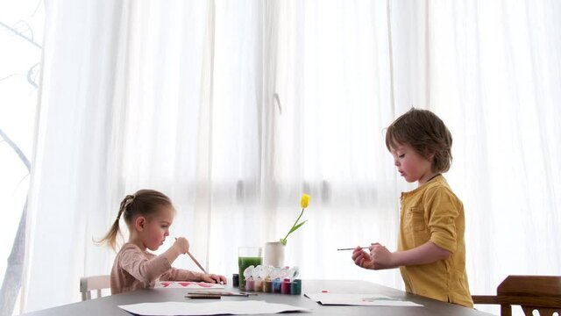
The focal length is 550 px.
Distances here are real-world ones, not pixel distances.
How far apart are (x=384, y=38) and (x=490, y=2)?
1.96ft

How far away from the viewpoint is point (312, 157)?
104 inches

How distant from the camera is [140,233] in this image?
69.0 inches

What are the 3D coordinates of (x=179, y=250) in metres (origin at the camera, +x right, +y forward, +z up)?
(-0.27, 1.46, -0.24)

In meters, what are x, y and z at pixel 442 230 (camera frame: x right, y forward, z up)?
(0.43, 1.47, -0.19)

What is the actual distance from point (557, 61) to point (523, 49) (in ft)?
0.57

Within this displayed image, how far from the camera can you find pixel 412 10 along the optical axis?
277 centimetres

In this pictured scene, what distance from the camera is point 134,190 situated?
262 centimetres

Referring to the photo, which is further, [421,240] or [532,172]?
[532,172]

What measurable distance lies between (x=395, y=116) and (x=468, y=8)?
2.22 ft

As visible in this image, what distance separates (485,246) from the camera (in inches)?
101

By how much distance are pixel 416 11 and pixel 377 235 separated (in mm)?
1146

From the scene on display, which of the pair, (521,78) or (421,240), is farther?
(521,78)

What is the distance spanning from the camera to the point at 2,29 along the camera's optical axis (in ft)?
9.39

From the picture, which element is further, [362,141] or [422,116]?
[362,141]

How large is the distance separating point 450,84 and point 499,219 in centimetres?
69

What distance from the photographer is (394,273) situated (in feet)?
8.36

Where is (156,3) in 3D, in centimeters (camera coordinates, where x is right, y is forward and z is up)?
(-62, 276, 77)

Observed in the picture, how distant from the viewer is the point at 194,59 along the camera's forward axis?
8.84 ft

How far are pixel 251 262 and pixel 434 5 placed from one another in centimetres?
194

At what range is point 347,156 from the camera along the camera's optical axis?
104 inches
